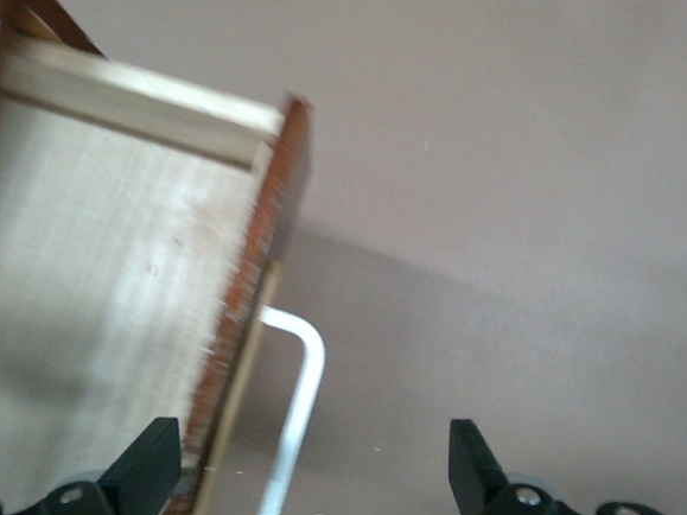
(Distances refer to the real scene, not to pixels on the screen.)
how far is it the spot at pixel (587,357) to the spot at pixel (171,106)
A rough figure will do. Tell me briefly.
Estimated: 13 inches.

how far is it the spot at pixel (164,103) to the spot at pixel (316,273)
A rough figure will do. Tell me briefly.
Estimated: 7 inches.

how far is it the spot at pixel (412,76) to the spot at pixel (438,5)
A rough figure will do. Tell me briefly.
Estimated: 3 inches.

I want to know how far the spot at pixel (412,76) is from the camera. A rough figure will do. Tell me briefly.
Close to 15 inches.

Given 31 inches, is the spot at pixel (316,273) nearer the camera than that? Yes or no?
Yes.

